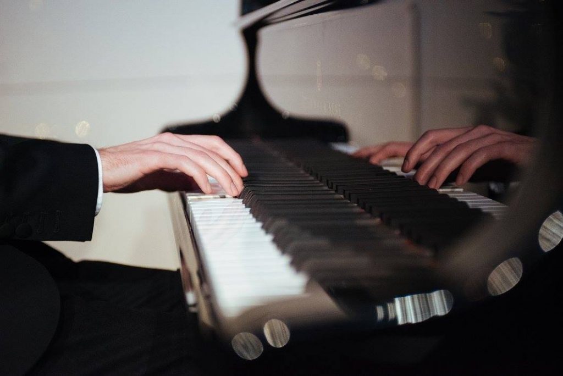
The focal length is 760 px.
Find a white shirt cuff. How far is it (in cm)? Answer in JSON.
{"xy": [99, 183], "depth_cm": 84.7}
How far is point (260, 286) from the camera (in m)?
0.61
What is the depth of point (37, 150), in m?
0.83
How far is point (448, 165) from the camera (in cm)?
79.1
